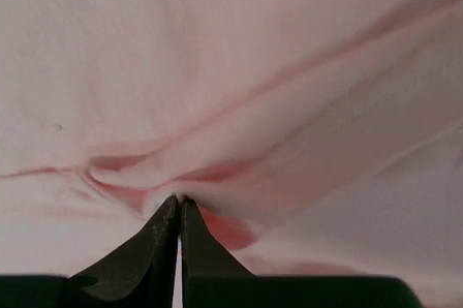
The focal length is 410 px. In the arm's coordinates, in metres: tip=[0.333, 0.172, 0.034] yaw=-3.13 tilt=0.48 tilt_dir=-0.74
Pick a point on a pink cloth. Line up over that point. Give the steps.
Pink cloth: at (303, 70)
Spot straight below the gripper: (194, 186)
Offset right in the image ≈ 0.035 m
Offset up in the image ≈ 0.051 m
Image right, in the arm's axes = (cos(yaw), sin(yaw)) = (cos(-3.13), sin(-3.13)) = (-1.000, -0.012)
Image up, in the arm's axes = (-sin(yaw), cos(yaw)) = (0.012, -1.000)
Move = offset right * image right + offset up * image up = 0.035 * (-1.000, -0.012) + 0.051 * (0.012, -1.000) = (-0.034, -0.051) m
Goal = tip + move = (0.333, 0.172) + (-0.034, -0.051) = (0.299, 0.121) m
Length of the move = sqrt((-0.034)^2 + (-0.051)^2) = 0.061 m
Lined up already (within 0.02 m)? 0.061 >= 0.02, so no
